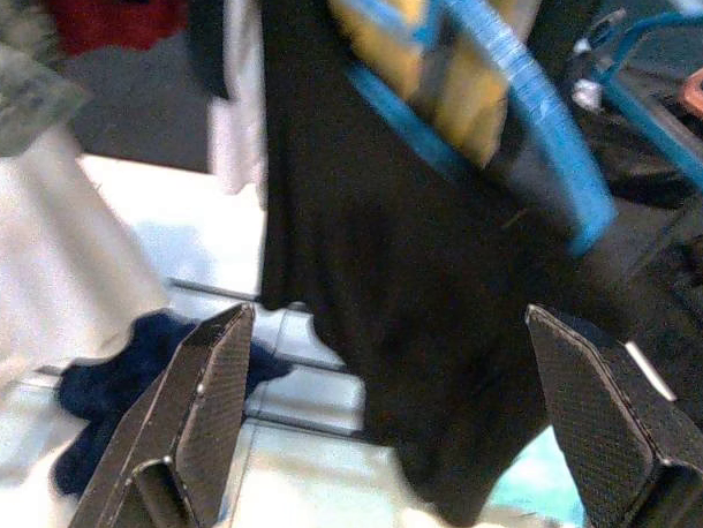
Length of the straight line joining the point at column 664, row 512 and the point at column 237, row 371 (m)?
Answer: ~0.077 metres
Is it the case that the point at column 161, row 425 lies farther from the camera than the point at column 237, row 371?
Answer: nope
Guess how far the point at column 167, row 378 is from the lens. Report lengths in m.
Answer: ~0.082 metres
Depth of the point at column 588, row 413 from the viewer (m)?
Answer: ~0.085 metres
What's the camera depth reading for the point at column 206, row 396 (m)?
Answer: ~0.078 metres
